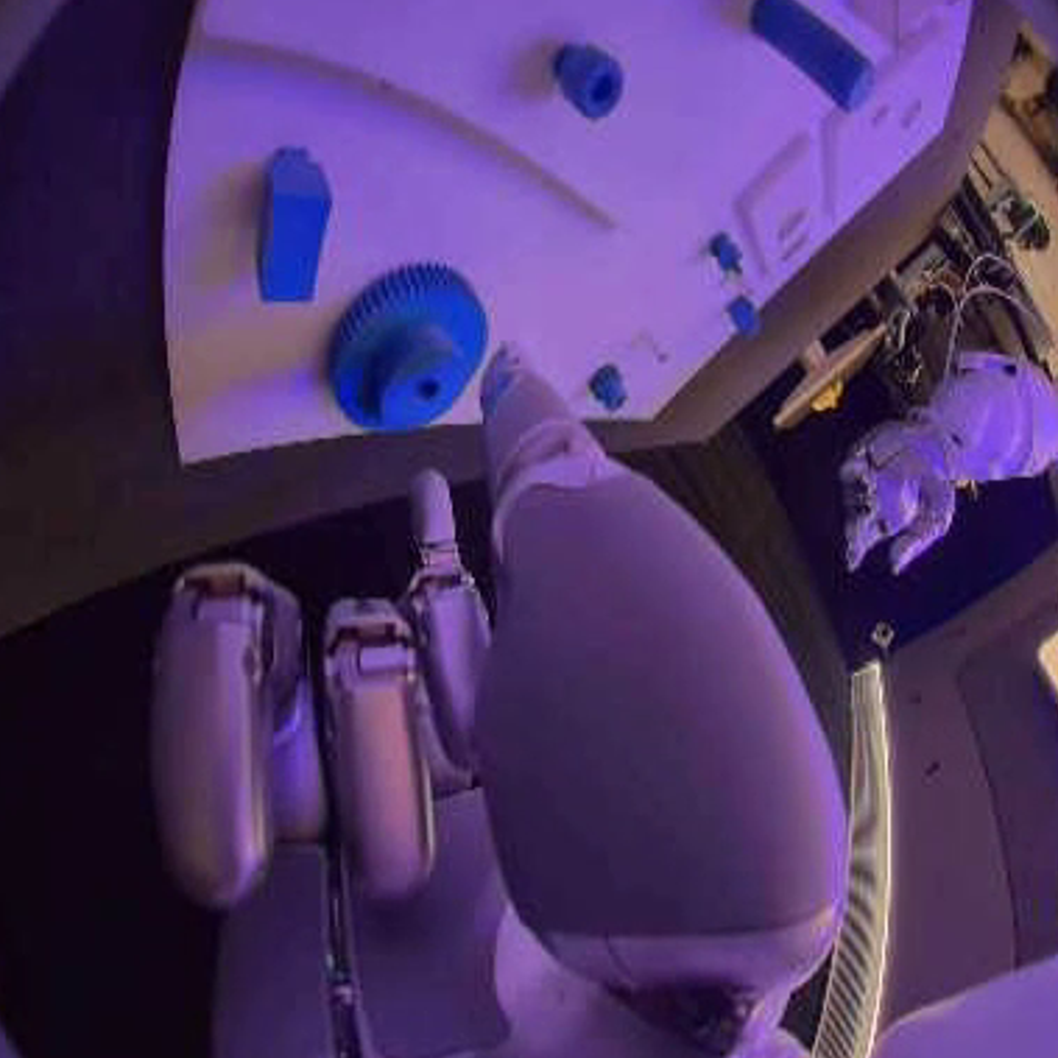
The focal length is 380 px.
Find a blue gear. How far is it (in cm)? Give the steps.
Position in the image: (414, 339)
Opposite edges: (344, 411), (468, 286)
Apparent size = √((468 - 344)² + (411 - 286)²) = 176 px
True size ≈ 5.6 cm
Distance from the camera = focal length × true size / apparent size = 380 × 5.6 / 176 = 12.1 cm
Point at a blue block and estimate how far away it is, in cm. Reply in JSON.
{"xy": [297, 207], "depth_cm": 5.1}
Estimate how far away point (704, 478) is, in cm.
133.9
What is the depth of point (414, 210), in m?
0.087
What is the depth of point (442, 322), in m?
0.116
